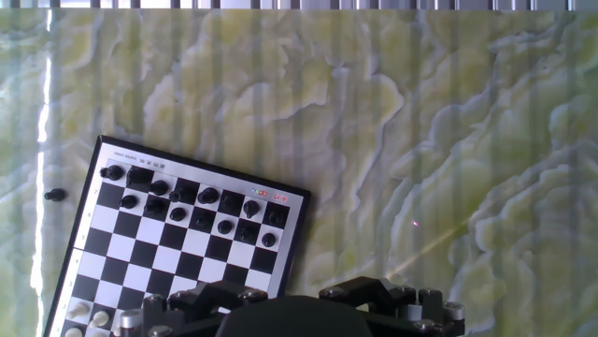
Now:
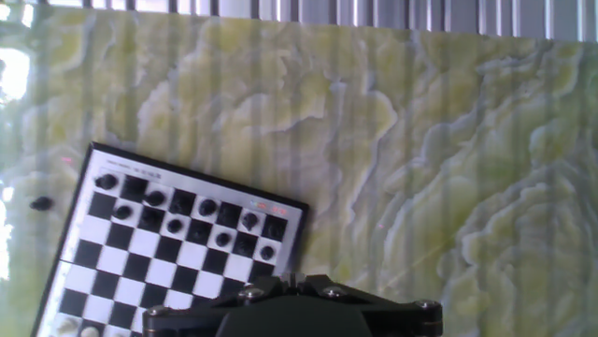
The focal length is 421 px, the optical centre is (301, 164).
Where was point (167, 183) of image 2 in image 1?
[171, 173]
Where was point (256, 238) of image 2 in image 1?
[258, 225]
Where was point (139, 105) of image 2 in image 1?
[145, 99]
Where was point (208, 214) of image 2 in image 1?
[211, 202]
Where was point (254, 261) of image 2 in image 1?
[257, 248]
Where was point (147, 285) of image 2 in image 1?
[153, 271]
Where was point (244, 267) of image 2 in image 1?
[247, 253]
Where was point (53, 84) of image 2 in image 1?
[65, 82]
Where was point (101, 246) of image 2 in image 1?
[110, 234]
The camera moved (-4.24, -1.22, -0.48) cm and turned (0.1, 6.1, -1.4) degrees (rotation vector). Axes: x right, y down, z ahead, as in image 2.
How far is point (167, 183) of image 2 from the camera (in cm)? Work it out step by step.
Match in image 1: (171, 173)
Lens distortion: small
Without the rotation = (171, 173) rotated by (-0.1, -6.1, 1.4) degrees = (120, 170)
Parallax in x = 120 − 167 = -47 px
Pixels from centre = 120 − 301 = -181 px
Depth = (focal length × move right − pixels from centre × move ahead) / parallax = (421 × (-4.24) − (-181) × (-0.48)) / (-47) = (-1785.04 − 86.88) / (-47) = -1871.92 / (-47) = 39.8 cm
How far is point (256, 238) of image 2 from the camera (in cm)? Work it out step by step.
Match in image 1: (258, 225)
Lens distortion: small
Without the rotation = (258, 225) rotated by (-0.1, -6.1, 1.4) degrees = (210, 225)
Parallax in x = 210 − 256 = -46 px
Pixels from centre = 210 − 301 = -91 px
Depth = (focal length × move right − pixels from centre × move ahead) / parallax = (421 × (-4.24) − (-91) × (-0.48)) / (-46) = (-1785.04 − 43.68) / (-46) = -1828.72 / (-46) = 39.8 cm
